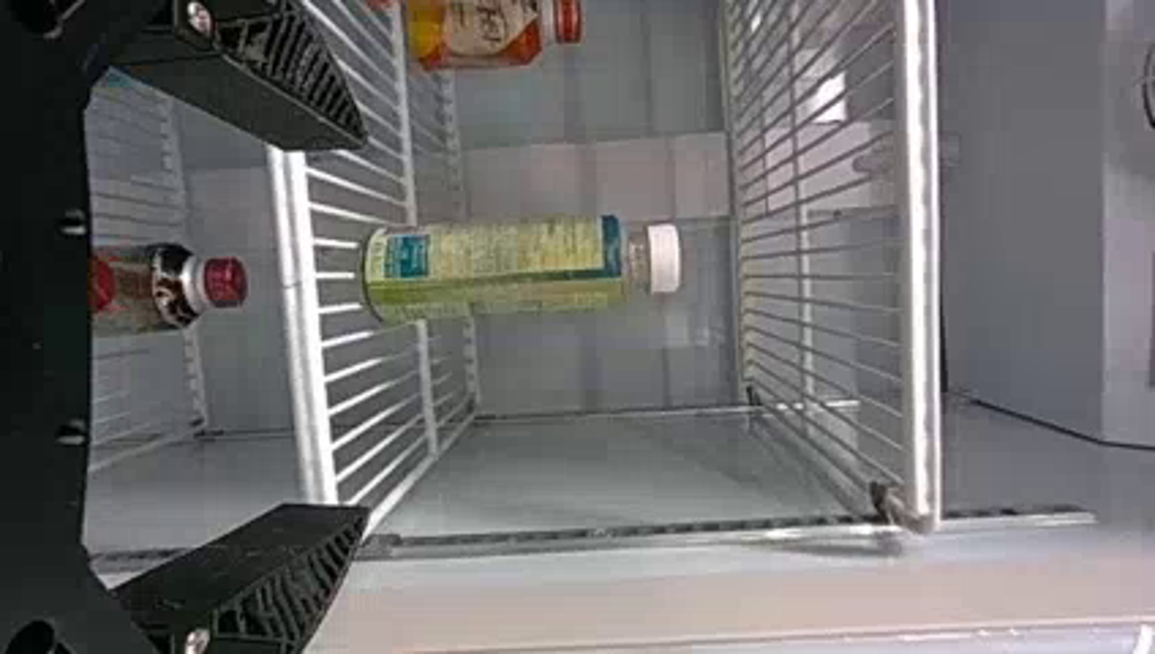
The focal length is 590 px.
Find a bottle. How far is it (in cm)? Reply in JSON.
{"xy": [153, 287], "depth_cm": 42.2}
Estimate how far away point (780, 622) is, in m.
0.229
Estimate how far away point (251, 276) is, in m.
0.603
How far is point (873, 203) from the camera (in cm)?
58.6
